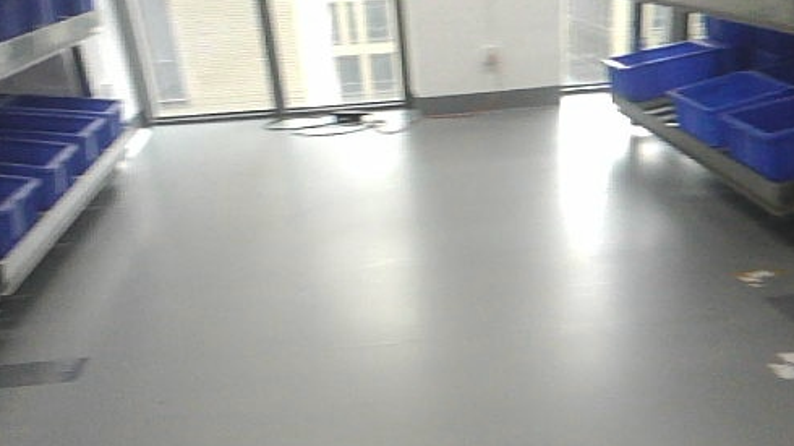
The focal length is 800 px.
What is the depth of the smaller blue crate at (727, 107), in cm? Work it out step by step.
Real span ≈ 40.5 cm
Edges: (680, 123), (791, 88)
Apparent span = sqrt((791 - 680)^2 + (123 - 88)^2) = 116 px
Distance = focal length * real span / apparent span = 800 * 40.5 / 116 = 279.3 cm
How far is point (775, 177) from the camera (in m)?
2.44
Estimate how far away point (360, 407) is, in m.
1.84
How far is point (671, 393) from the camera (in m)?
1.83
